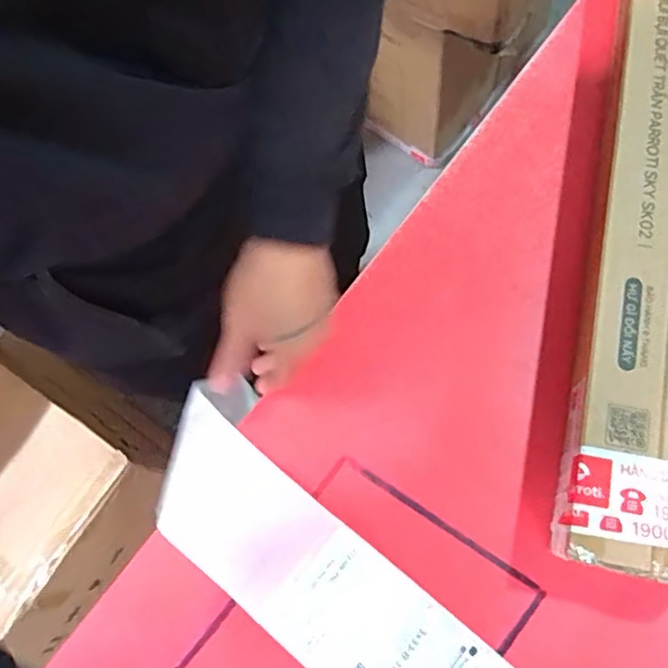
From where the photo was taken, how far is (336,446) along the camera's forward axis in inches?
20.75

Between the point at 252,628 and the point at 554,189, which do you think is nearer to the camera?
the point at 252,628

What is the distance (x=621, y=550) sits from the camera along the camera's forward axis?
0.407 meters

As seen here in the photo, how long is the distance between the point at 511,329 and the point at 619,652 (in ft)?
0.892

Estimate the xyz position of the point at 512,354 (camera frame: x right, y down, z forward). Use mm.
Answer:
(162, 18, 527)

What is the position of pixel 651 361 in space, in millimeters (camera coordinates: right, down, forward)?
(247, 22, 444)

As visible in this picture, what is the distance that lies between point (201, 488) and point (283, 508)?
73 millimetres

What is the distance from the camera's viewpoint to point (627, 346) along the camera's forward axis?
44.6cm

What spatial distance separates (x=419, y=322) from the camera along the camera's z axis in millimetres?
552

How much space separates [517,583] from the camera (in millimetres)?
474

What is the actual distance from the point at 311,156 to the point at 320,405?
0.744 feet

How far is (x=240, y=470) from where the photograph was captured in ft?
1.727

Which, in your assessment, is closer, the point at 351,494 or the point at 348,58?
the point at 348,58

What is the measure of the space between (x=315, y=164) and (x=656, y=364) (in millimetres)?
296

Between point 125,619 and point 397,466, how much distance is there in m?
0.253

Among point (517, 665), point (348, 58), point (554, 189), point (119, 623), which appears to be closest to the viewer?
point (348, 58)

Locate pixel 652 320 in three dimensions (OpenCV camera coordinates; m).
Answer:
(0.251, -0.010, 0.449)

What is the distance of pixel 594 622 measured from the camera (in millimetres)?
456

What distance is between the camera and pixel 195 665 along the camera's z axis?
48.9 centimetres

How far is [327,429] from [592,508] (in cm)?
22.7

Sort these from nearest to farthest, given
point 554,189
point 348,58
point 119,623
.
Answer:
1. point 348,58
2. point 119,623
3. point 554,189

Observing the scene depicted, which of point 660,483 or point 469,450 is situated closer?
point 660,483

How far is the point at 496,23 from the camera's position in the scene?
86.5cm
